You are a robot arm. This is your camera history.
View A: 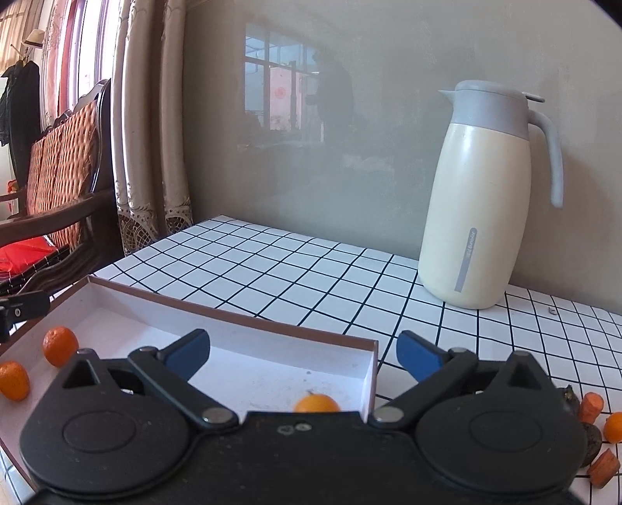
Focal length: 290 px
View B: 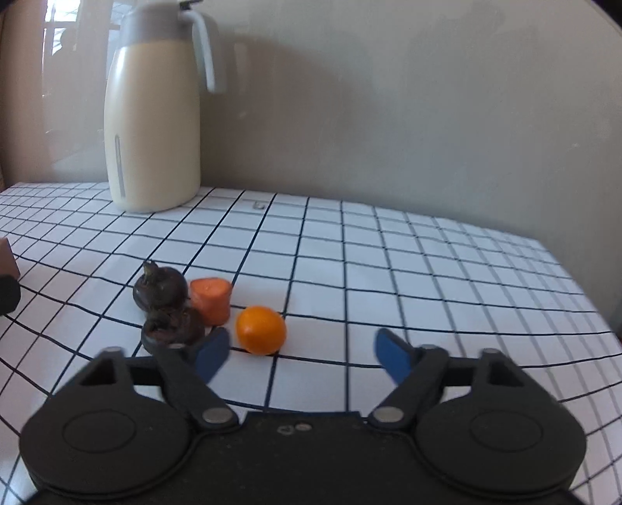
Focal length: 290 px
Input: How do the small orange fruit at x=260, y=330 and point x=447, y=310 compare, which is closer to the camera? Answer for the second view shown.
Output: Going with the small orange fruit at x=260, y=330.
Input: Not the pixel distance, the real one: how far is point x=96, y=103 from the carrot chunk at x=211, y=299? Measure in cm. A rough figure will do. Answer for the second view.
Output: The distance is about 48 cm.
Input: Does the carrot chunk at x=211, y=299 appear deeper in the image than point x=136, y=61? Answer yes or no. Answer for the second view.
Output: no
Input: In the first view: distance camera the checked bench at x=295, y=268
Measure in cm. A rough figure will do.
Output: It's 42 cm away.
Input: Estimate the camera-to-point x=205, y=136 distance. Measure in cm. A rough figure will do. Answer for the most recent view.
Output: I'd estimate 40 cm.
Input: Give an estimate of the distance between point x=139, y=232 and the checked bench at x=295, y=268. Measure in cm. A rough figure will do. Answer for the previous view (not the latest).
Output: roughly 41 cm
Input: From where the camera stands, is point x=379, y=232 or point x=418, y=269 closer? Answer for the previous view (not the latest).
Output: Pretty sure it's point x=418, y=269.
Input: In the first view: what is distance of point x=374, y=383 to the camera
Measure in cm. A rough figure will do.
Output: Roughly 18 cm from the viewpoint.
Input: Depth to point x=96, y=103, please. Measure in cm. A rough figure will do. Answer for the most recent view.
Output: Its depth is about 36 cm.
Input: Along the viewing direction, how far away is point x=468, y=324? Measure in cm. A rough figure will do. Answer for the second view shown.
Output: Maybe 22 cm.
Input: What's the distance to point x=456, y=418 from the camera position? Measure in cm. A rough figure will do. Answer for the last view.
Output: Around 5 cm.
